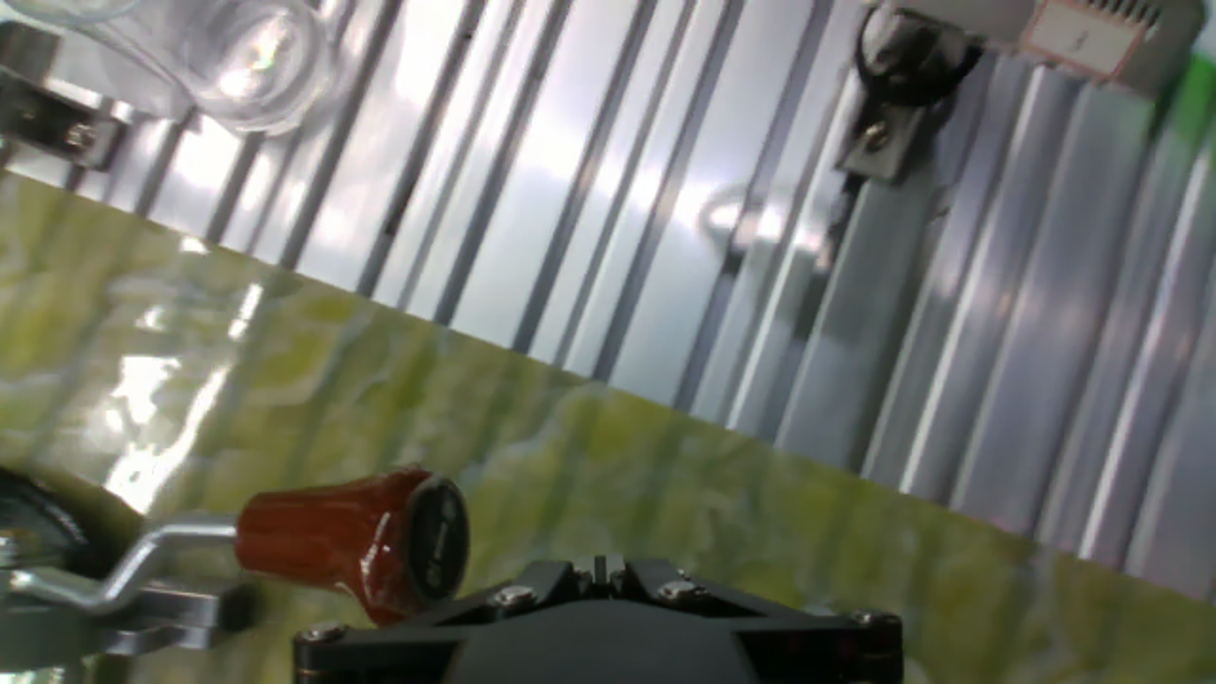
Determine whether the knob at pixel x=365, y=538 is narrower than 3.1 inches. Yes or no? yes
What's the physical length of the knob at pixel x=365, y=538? approximately 2.8 inches
